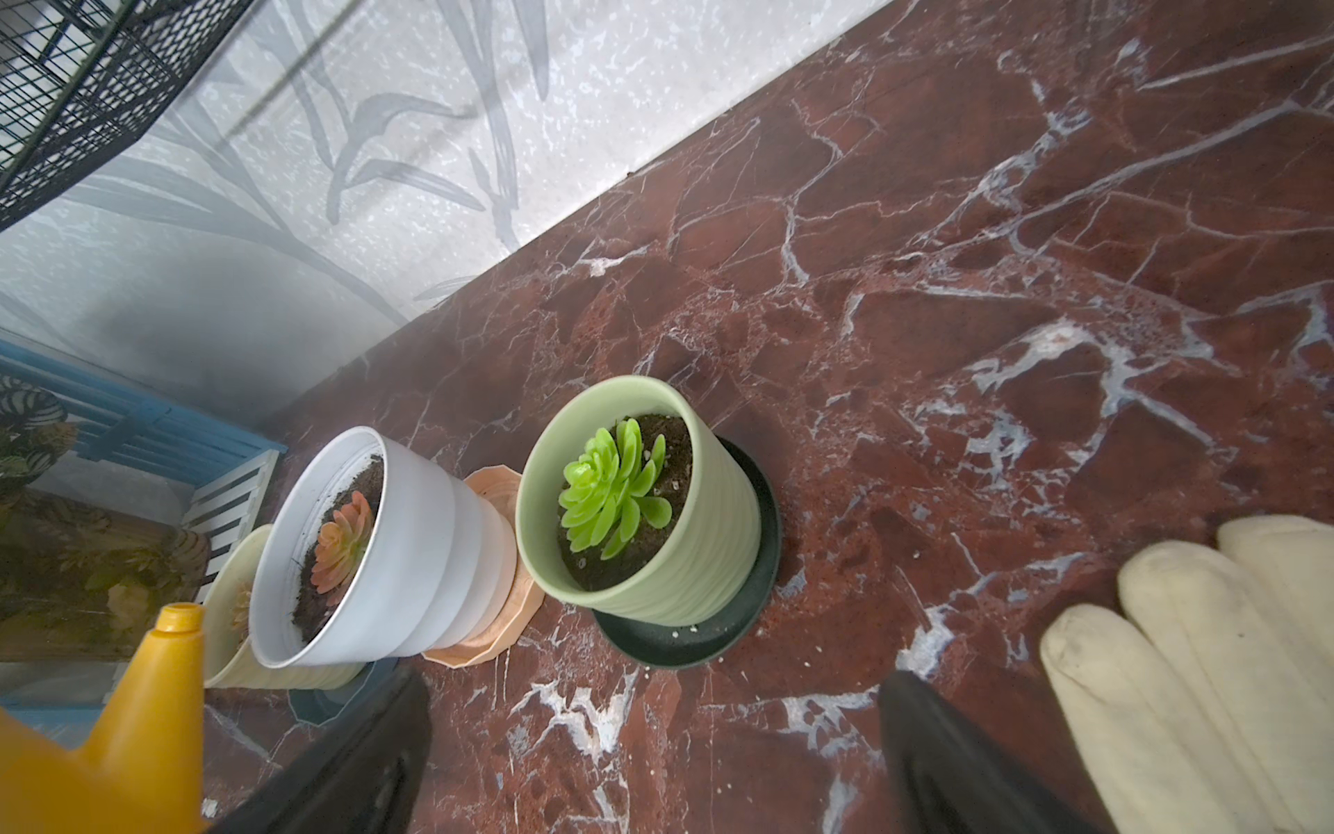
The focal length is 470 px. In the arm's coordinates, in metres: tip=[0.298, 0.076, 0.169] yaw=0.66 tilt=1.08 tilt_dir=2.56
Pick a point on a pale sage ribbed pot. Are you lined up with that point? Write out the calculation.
Pale sage ribbed pot: at (692, 577)
Spot straight below the gripper: (836, 701)
Gap right in the picture ≈ -0.039 m
Gap up in the picture ≈ 0.043 m
Picture right, in the arm's axes = (cos(yaw), sin(yaw)) = (cos(0.66), sin(0.66)) = (0.790, 0.613)
Picture up, in the arm's axes = (-sin(yaw), cos(yaw)) = (-0.613, 0.790)
Move = gap right × picture right + gap up × picture up = -0.039 × (0.790, 0.613) + 0.043 × (-0.613, 0.790) = (-0.057, 0.010) m
Target = tip + move = (0.298, 0.076) + (-0.057, 0.010) = (0.241, 0.086) m
Distance to move = √((-0.057)² + 0.010²) = 0.058 m
Lined up (within 0.02 m)? 0.058 ≥ 0.02, so no
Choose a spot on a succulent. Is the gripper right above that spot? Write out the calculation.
Succulent: at (604, 499)
Spot straight below the gripper: (836, 701)
Gap right in the picture ≈ -0.071 m
Gap up in the picture ≈ 0.075 m
Picture right, in the arm's axes = (cos(yaw), sin(yaw)) = (cos(0.66), sin(0.66)) = (0.790, 0.613)
Picture up, in the arm's axes = (-sin(yaw), cos(yaw)) = (-0.613, 0.790)
Move = gap right × picture right + gap up × picture up = -0.071 × (0.790, 0.613) + 0.075 × (-0.613, 0.790) = (-0.102, 0.016) m
Target = tip + move = (0.298, 0.076) + (-0.102, 0.016) = (0.196, 0.092) m
Distance to move = √((-0.102)² + 0.016²) = 0.103 m
Lined up (within 0.02 m)? 0.103 ≥ 0.02, so no
